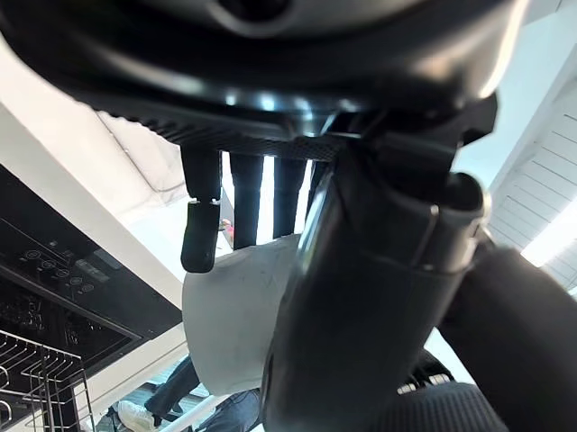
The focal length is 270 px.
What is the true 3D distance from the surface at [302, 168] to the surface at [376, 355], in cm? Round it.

8 cm

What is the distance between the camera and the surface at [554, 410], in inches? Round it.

About 3 in.

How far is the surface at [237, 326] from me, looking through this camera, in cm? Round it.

Approximately 11 cm.

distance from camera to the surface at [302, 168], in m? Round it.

0.12 m or so.

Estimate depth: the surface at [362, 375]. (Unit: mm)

Its depth is about 68 mm.

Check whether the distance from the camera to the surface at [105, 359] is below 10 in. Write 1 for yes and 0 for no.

0

